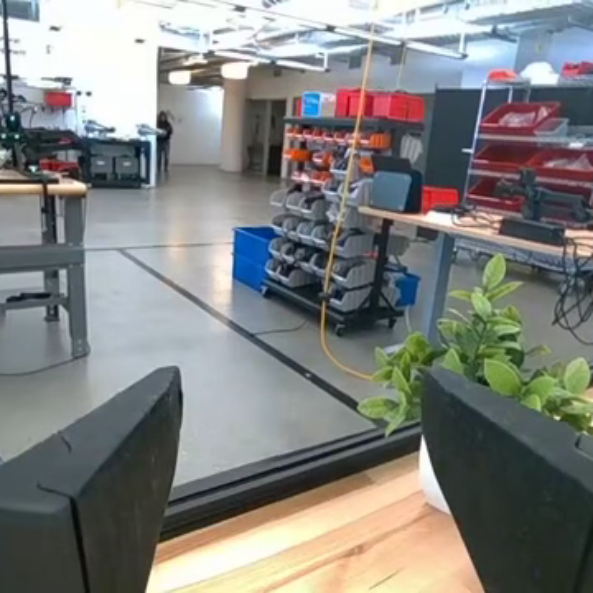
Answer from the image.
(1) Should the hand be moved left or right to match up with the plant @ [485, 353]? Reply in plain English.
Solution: right
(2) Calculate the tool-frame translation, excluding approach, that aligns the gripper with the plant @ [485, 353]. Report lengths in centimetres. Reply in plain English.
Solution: You'd move 13.5 cm right and 9.1 cm down.
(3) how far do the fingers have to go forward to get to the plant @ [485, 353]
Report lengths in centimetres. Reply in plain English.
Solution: Estimated 21.1 cm.
